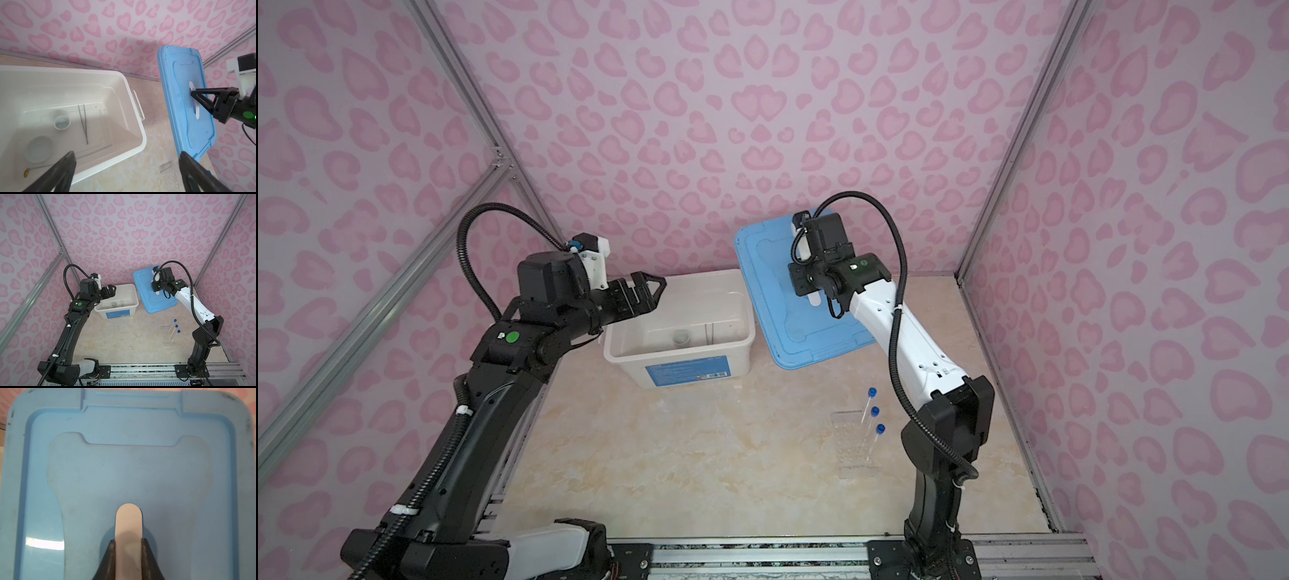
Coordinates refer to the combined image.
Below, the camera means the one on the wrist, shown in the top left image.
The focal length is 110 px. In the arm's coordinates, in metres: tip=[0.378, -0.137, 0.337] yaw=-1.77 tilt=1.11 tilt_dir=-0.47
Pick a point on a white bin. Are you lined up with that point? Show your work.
White bin: pixel (51, 70)
Spot straight below the gripper: (86, 165)
Gap right in the image ≈ -0.119 m
Gap up in the image ≈ 0.182 m
Image right, in the arm's axes = (cos(yaw), sin(yaw)) = (cos(-1.77), sin(-1.77)) = (-0.198, -0.980)
Image up, in the arm's axes = (-sin(yaw), cos(yaw)) = (0.980, -0.198)
Move = gap right · image right + gap up · image up = -0.119 · (-0.198, -0.980) + 0.182 · (0.980, -0.198) = (0.202, 0.081) m
Goal = tip + move = (0.378, -0.137) + (0.202, 0.081) = (0.580, -0.056) m
Length of the move = √(0.202² + 0.081²) = 0.218 m
Lined up (within 0.02 m)? 0.218 ≥ 0.02, so no
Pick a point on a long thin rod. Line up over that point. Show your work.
Long thin rod: pixel (104, 148)
Spot straight below the gripper: (86, 165)
Gap right in the image ≈ 0.084 m
Gap up in the image ≈ 0.057 m
Image right, in the arm's axes = (cos(yaw), sin(yaw)) = (cos(-1.77), sin(-1.77)) = (-0.198, -0.980)
Image up, in the arm's axes = (-sin(yaw), cos(yaw)) = (0.980, -0.198)
Move = gap right · image right + gap up · image up = 0.084 · (-0.198, -0.980) + 0.057 · (0.980, -0.198) = (0.039, -0.094) m
Goal = tip + move = (0.378, -0.137) + (0.039, -0.094) = (0.417, -0.231) m
Length of the move = √(0.039² + (-0.094)²) = 0.102 m
Already lined up (within 0.02 m)? 0.102 ≥ 0.02, so no
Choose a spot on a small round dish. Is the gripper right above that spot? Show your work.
Small round dish: pixel (62, 122)
Spot straight below the gripper: (86, 165)
Gap right in the image ≈ -0.071 m
Gap up in the image ≈ 0.116 m
Image right, in the arm's axes = (cos(yaw), sin(yaw)) = (cos(-1.77), sin(-1.77)) = (-0.198, -0.980)
Image up, in the arm's axes = (-sin(yaw), cos(yaw)) = (0.980, -0.198)
Move = gap right · image right + gap up · image up = -0.071 · (-0.198, -0.980) + 0.116 · (0.980, -0.198) = (0.128, 0.047) m
Goal = tip + move = (0.378, -0.137) + (0.128, 0.047) = (0.506, -0.090) m
Length of the move = √(0.128² + 0.047²) = 0.136 m
Lined up (within 0.02 m)? 0.136 ≥ 0.02, so no
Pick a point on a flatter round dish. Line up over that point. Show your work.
Flatter round dish: pixel (39, 148)
Spot straight below the gripper: (86, 165)
Gap right in the image ≈ -0.107 m
Gap up in the image ≈ 0.041 m
Image right, in the arm's axes = (cos(yaw), sin(yaw)) = (cos(-1.77), sin(-1.77)) = (-0.198, -0.980)
Image up, in the arm's axes = (-sin(yaw), cos(yaw)) = (0.980, -0.198)
Move = gap right · image right + gap up · image up = -0.107 · (-0.198, -0.980) + 0.041 · (0.980, -0.198) = (0.061, 0.097) m
Goal = tip + move = (0.378, -0.137) + (0.061, 0.097) = (0.439, -0.040) m
Length of the move = √(0.061² + 0.097²) = 0.115 m
Already lined up (within 0.02 m)? 0.115 ≥ 0.02, so no
